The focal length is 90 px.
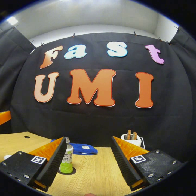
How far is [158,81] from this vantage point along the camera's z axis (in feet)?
1.784

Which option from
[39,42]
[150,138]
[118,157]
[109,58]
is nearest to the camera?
[118,157]

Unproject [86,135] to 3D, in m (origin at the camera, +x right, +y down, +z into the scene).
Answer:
(-0.072, 0.294, 0.536)

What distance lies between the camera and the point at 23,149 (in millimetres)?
273

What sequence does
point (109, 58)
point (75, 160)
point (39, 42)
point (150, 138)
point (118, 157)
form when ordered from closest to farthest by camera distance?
point (118, 157)
point (75, 160)
point (150, 138)
point (109, 58)
point (39, 42)

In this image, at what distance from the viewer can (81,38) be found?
711mm

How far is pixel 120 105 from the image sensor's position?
1.785 ft

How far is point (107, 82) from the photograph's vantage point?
57.4 cm

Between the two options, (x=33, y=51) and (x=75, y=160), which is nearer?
(x=75, y=160)

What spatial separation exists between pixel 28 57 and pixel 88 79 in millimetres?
888

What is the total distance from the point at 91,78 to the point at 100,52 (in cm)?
30.7

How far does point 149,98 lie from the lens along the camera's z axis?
52.5 cm

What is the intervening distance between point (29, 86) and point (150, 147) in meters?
1.186

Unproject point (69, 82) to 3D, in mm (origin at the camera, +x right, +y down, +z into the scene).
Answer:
(-202, -128, 591)

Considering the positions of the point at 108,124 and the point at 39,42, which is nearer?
the point at 108,124

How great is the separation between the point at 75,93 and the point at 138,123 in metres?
0.493

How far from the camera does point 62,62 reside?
642 millimetres

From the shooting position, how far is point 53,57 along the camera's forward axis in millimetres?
662

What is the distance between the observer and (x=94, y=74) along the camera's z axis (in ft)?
1.953

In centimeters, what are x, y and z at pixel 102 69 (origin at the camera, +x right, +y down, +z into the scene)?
(3.9, -23.9, 60.1)

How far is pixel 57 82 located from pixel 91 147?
0.596 m

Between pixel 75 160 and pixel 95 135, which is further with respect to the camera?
pixel 95 135

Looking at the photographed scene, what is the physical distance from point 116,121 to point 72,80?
17.56 inches
